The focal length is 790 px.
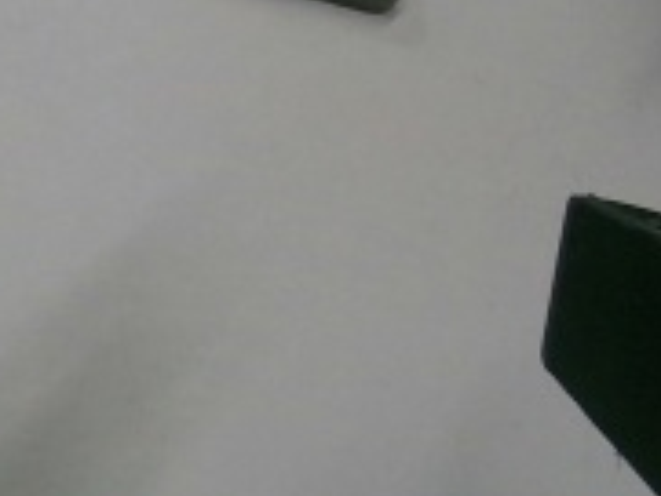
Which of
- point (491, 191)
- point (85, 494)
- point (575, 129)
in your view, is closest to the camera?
point (85, 494)

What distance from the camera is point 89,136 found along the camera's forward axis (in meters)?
0.181

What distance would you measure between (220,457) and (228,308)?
0.109 ft

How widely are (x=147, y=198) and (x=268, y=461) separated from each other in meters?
0.064

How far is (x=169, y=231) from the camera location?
0.581 ft

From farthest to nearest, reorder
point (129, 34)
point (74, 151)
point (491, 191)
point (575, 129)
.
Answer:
point (575, 129) > point (491, 191) > point (129, 34) > point (74, 151)

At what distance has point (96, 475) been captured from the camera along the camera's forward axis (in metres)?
0.144

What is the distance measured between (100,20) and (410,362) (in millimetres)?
117

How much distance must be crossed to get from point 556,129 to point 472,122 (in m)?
0.030

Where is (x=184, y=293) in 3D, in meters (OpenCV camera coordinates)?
(-0.032, 0.010, 0.171)

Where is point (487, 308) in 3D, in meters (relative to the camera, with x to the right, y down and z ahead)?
(0.037, 0.015, 0.207)

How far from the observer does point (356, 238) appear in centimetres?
20.0

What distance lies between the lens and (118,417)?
15.1 centimetres

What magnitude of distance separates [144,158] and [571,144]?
0.441 feet

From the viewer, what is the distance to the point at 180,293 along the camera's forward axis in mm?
171

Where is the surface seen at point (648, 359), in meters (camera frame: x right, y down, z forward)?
(0.033, 0.012, 0.094)

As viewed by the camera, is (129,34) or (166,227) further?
(129,34)

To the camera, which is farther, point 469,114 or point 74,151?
point 469,114

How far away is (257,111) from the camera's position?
0.680 feet

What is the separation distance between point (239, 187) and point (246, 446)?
0.209 ft

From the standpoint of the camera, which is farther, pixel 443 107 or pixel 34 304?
pixel 443 107

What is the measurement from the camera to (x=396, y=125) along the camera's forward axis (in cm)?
22.6

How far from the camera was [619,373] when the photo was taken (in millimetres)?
98
